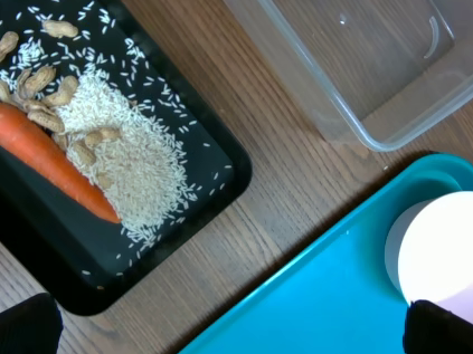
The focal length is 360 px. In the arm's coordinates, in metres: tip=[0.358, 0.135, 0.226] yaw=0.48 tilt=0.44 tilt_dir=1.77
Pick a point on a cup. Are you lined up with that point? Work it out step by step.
Cup: pixel (457, 247)
Spot straight below the gripper: (199, 215)
Gap right in the image ≈ 0.237 m
Gap up in the image ≈ -0.028 m
Image right, in the arm's axes = (cos(yaw), sin(yaw)) = (cos(0.48), sin(0.48)) = (0.887, 0.462)
Image up, in the arm's axes = (-sin(yaw), cos(yaw)) = (-0.462, 0.887)
Move = gap right × image right + gap up × image up = 0.237 × (0.887, 0.462) + (-0.028) × (-0.462, 0.887) = (0.223, 0.085) m
New position = tip + move = (0.358, 0.135) + (0.223, 0.085) = (0.581, 0.220) m
Distance to move = √(0.223² + 0.085²) = 0.239 m
Lined up (within 0.02 m)? 0.239 ≥ 0.02, so no
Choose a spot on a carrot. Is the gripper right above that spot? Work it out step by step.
Carrot: pixel (15, 133)
Spot straight below the gripper: (199, 215)
Gap right in the image ≈ -0.143 m
Gap up in the image ≈ 0.067 m
Image right, in the arm's axes = (cos(yaw), sin(yaw)) = (cos(0.48), sin(0.48)) = (0.887, 0.462)
Image up, in the arm's axes = (-sin(yaw), cos(yaw)) = (-0.462, 0.887)
Move = gap right × image right + gap up × image up = -0.143 × (0.887, 0.462) + 0.067 × (-0.462, 0.887) = (-0.158, -0.007) m
New position = tip + move = (0.358, 0.135) + (-0.158, -0.007) = (0.200, 0.128) m
Distance to move = √((-0.158)² + (-0.007)²) = 0.158 m
Lined up (within 0.02 m)? 0.158 ≥ 0.02, so no
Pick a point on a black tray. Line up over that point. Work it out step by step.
Black tray: pixel (15, 202)
Spot straight below the gripper: (199, 215)
Gap right in the image ≈ -0.155 m
Gap up in the image ≈ 0.011 m
Image right, in the arm's axes = (cos(yaw), sin(yaw)) = (cos(0.48), sin(0.48)) = (0.887, 0.462)
Image up, in the arm's axes = (-sin(yaw), cos(yaw)) = (-0.462, 0.887)
Move = gap right × image right + gap up × image up = -0.155 × (0.887, 0.462) + 0.011 × (-0.462, 0.887) = (-0.143, -0.062) m
New position = tip + move = (0.358, 0.135) + (-0.143, -0.062) = (0.215, 0.073) m
Distance to move = √((-0.143)² + (-0.062)²) = 0.156 m
Lined up already (within 0.02 m)? 0.156 ≥ 0.02, so no
